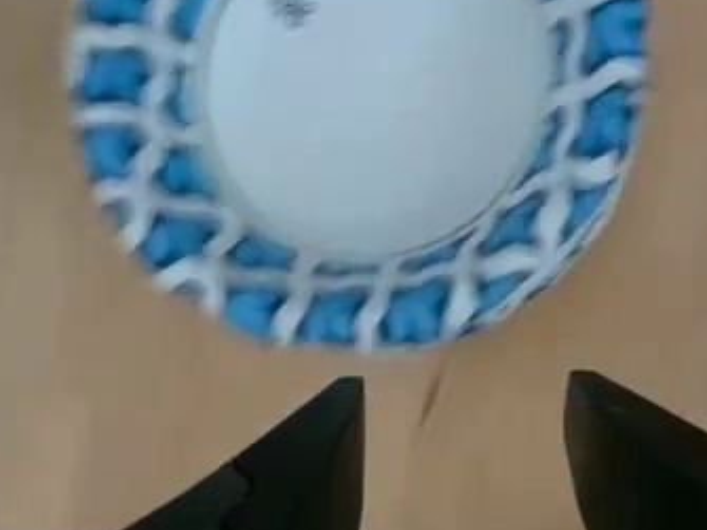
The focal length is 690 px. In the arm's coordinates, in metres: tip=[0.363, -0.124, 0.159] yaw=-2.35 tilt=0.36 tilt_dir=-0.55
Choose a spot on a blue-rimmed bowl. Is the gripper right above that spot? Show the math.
Blue-rimmed bowl: at (296, 292)
Where the gripper would land: (457, 337)
Error right in the picture ≈ -0.054 m
Error up in the picture ≈ 0.018 m
Picture right, in the arm's axes = (cos(yaw), sin(yaw)) = (cos(-2.35), sin(-2.35)) = (-0.703, -0.711)
Picture up, in the arm's axes = (-sin(yaw), cos(yaw)) = (0.711, -0.703)
Move = error right × picture right + error up × picture up = -0.054 × (-0.703, -0.711) + 0.018 × (0.711, -0.703) = (0.051, 0.026) m
Goal = tip + move = (0.363, -0.124) + (0.051, 0.026) = (0.414, -0.098) m
Distance to move = √(0.051² + 0.026²) = 0.057 m
Lined up (within 0.02 m)? 0.057 ≥ 0.02, so no
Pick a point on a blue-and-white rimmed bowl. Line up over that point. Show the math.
Blue-and-white rimmed bowl: at (357, 64)
Where the gripper would land: (457, 337)
Error right in the picture ≈ -0.039 m
Error up in the picture ≈ 0.106 m
Picture right, in the arm's axes = (cos(yaw), sin(yaw)) = (cos(-2.35), sin(-2.35)) = (-0.703, -0.711)
Picture up, in the arm's axes = (-sin(yaw), cos(yaw)) = (0.711, -0.703)
Move = error right × picture right + error up × picture up = -0.039 × (-0.703, -0.711) + 0.106 × (0.711, -0.703) = (0.103, -0.047) m
Goal = tip + move = (0.363, -0.124) + (0.103, -0.047) = (0.466, -0.171) m
Distance to move = √(0.103² + (-0.047)²) = 0.113 m
Lined up before moving (within 0.02 m)? 0.113 ≥ 0.02, so no
